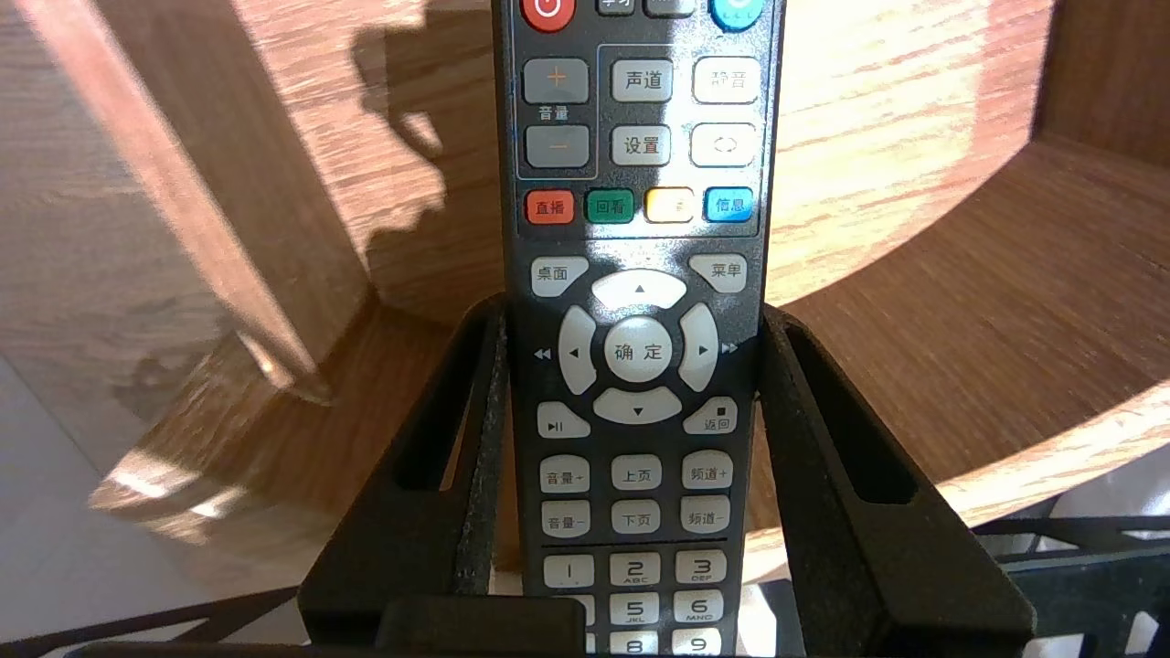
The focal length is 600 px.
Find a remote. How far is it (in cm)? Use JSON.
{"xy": [635, 79], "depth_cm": 8.9}
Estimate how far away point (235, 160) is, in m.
0.16
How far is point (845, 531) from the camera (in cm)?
6.6
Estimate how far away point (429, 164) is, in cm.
20.6
